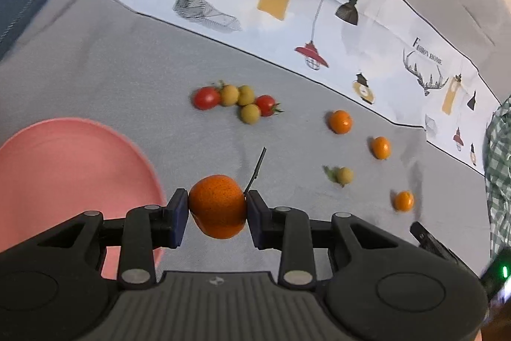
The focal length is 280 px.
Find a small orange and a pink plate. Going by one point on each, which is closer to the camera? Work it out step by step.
Small orange: at (216, 200), depth ≈ 13.3 cm
Pink plate: at (58, 169), depth ≈ 25.1 cm
Comparison: 13.3 < 25.1
Answer: small orange
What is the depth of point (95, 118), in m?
0.30
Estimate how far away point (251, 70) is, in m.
0.43
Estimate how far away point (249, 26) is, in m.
0.48
